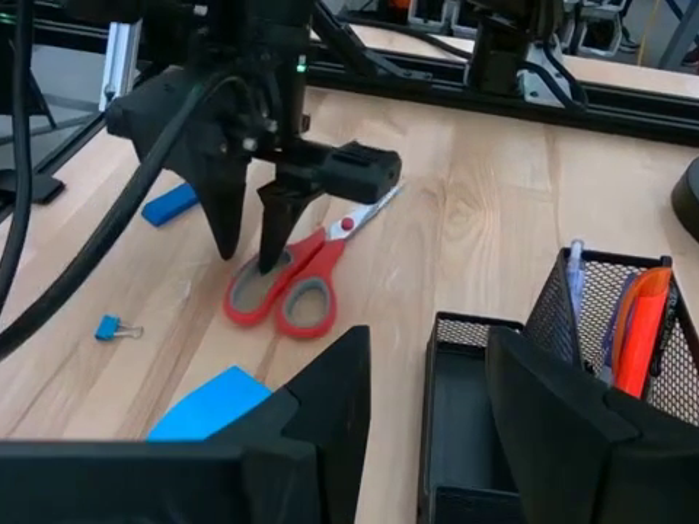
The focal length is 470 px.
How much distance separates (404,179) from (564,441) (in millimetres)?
359

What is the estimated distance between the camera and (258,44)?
244 mm

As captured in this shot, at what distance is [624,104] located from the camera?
495mm

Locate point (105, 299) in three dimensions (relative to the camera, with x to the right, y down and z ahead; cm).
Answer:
(-15.9, 2.4, 31.9)

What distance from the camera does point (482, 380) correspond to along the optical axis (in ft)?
0.919

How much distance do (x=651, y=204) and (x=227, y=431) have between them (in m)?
0.448

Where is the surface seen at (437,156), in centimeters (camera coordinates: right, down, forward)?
(8.3, -9.9, 43.7)

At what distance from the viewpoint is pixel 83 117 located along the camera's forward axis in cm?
176.7

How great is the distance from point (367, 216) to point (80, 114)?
1787 millimetres

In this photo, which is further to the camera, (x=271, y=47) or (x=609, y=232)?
(x=609, y=232)

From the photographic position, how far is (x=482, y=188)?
408 millimetres

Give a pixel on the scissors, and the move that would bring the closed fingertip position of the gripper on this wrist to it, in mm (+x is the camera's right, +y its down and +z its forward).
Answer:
(319, 271), offset (-38, -12, 226)

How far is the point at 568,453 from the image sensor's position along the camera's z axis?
0.066 metres

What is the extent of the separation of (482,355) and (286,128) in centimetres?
18.1

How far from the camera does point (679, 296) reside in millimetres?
199

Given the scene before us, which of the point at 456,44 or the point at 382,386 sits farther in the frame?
the point at 456,44

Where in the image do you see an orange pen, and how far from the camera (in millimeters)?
(641, 328), 203 millimeters

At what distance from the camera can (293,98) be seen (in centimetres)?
26.8

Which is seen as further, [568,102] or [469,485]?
[568,102]
